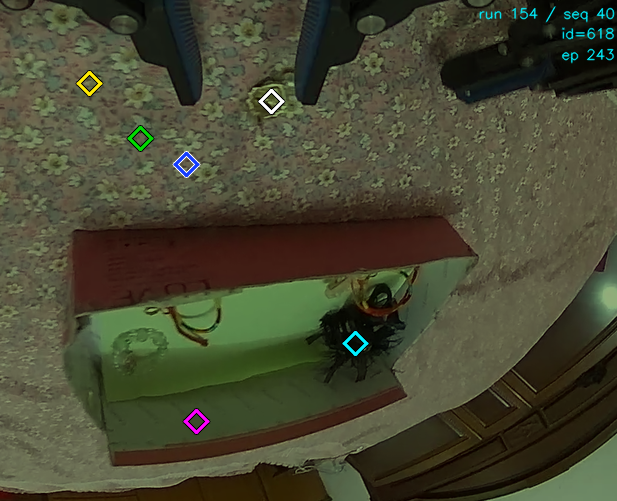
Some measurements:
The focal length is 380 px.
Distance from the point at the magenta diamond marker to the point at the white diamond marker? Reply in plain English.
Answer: It comes to 24.3 cm.
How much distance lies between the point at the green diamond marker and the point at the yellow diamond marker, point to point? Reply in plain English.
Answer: Roughly 3.4 cm.
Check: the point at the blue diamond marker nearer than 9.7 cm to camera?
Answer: No.
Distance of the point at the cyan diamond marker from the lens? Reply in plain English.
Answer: Roughly 31.9 cm from the viewpoint.
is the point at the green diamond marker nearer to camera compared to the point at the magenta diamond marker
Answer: Yes.
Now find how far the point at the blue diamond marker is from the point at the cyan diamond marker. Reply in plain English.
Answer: About 22.2 cm apart.
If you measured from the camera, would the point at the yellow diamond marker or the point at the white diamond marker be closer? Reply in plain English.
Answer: Looks like the point at the yellow diamond marker.
